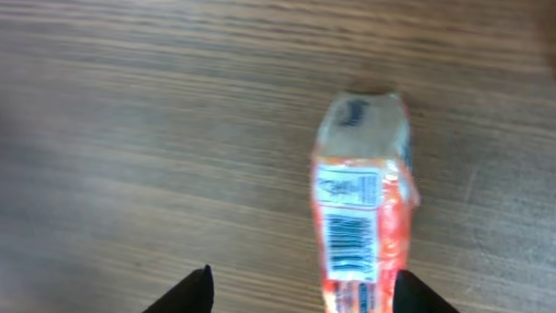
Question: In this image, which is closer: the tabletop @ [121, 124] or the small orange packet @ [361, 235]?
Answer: the small orange packet

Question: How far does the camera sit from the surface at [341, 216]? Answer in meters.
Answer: 0.103m

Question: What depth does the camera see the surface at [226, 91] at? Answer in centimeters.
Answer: 15.5cm

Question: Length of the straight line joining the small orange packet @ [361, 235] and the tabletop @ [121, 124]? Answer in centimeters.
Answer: 13.1cm

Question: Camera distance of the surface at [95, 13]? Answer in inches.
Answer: 6.1in

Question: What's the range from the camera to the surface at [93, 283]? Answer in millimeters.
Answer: 253mm

